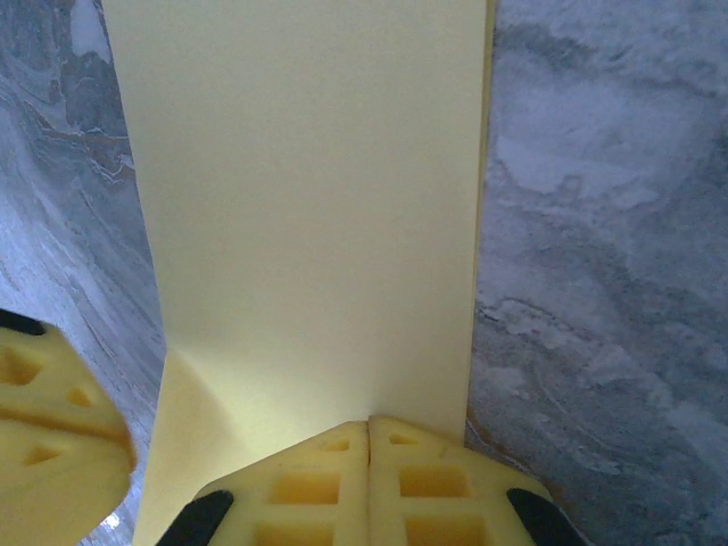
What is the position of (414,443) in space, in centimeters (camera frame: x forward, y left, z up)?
(7.9, -0.9, -3.0)

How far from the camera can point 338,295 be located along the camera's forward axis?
0.090m

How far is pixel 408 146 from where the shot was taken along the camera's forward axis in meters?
0.072

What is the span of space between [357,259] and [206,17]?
6.1 centimetres

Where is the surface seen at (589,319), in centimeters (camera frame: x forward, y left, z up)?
(6.2, -3.2, -0.6)

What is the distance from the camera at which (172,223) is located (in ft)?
0.397

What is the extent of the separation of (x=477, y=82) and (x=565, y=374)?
45mm

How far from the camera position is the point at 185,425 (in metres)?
0.147

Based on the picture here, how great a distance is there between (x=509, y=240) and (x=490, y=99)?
0.020m

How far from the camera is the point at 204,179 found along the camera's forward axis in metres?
0.107

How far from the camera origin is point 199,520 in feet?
0.188

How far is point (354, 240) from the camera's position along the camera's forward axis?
84mm

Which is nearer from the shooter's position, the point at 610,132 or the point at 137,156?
the point at 610,132

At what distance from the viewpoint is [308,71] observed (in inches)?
3.16

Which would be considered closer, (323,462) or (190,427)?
(323,462)

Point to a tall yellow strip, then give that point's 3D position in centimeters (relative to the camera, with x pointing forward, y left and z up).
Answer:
(319,205), at (8.7, 0.9, 1.3)

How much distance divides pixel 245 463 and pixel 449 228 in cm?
10.1
